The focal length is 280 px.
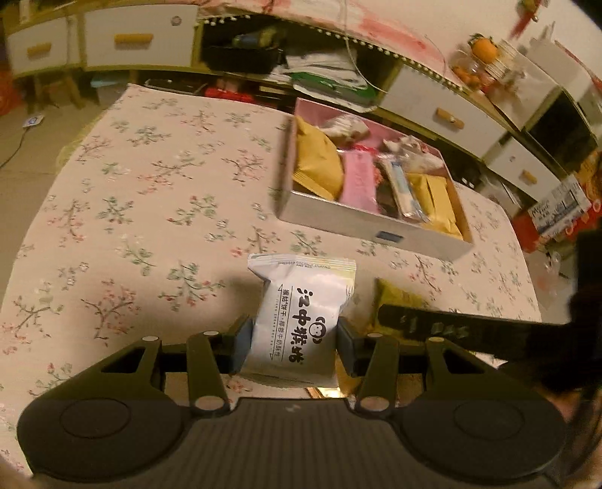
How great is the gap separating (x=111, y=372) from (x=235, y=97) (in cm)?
83.2

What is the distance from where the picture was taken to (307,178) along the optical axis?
11.10 inches

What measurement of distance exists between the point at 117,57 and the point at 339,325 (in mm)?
907

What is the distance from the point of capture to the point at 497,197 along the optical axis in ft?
2.930

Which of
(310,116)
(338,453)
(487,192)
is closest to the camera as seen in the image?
(338,453)

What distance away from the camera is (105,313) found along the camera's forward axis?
19.5 centimetres

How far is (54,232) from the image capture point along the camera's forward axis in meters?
0.202

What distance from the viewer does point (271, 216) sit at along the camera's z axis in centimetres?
29.4

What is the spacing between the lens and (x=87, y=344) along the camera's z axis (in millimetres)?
178

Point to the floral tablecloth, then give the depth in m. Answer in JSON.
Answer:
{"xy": [151, 196], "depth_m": 0.259}

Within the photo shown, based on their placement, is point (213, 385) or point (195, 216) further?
point (195, 216)

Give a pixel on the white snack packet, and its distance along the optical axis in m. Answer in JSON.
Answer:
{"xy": [301, 324], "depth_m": 0.133}

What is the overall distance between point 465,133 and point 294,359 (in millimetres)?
974

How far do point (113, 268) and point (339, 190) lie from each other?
244 mm

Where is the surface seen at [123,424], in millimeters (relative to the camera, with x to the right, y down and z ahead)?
(-38, 37, 46)

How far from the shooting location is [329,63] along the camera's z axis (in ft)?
2.131

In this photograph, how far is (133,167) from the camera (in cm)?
26.9

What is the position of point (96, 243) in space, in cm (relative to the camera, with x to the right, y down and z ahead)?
(-18.3, -1.3, 21.7)
